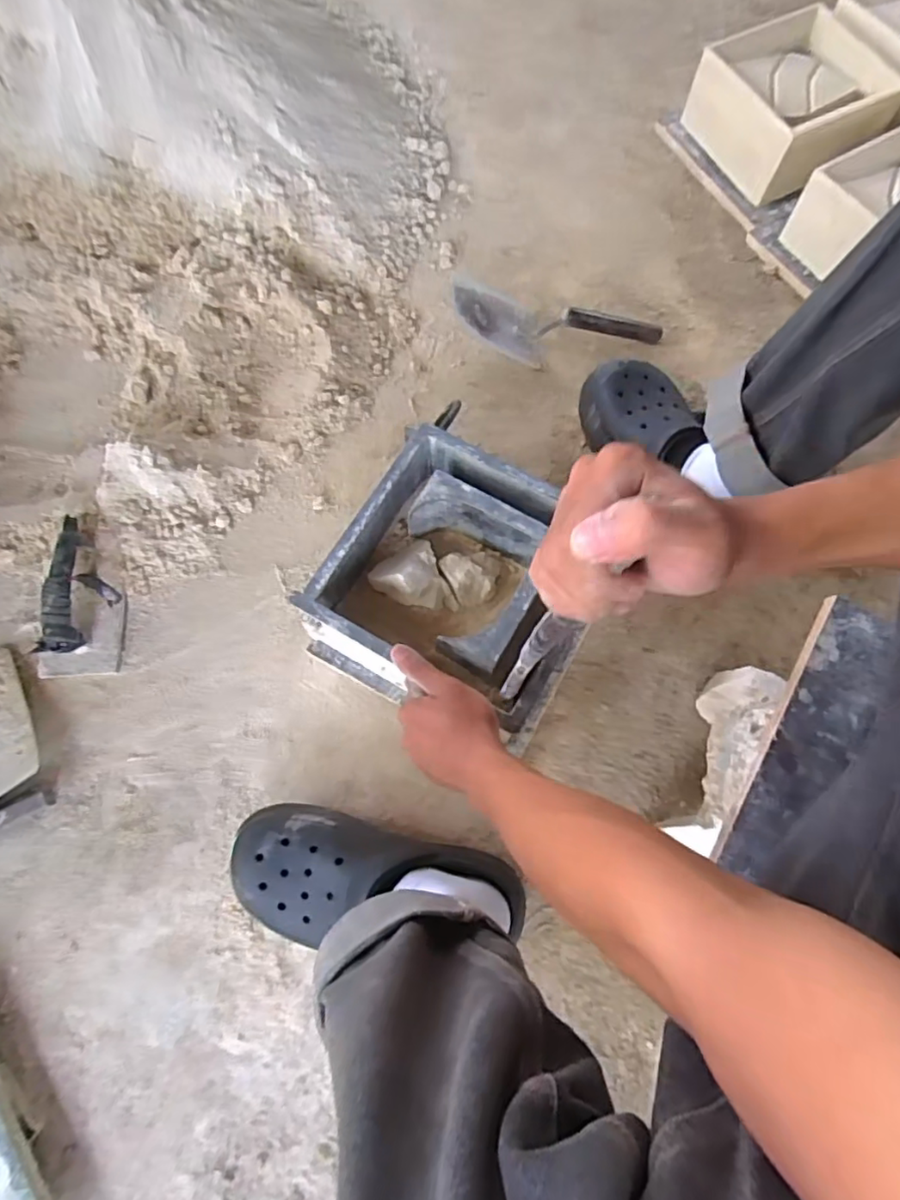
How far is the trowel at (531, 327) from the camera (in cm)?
78.5
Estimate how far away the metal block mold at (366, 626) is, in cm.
60.4
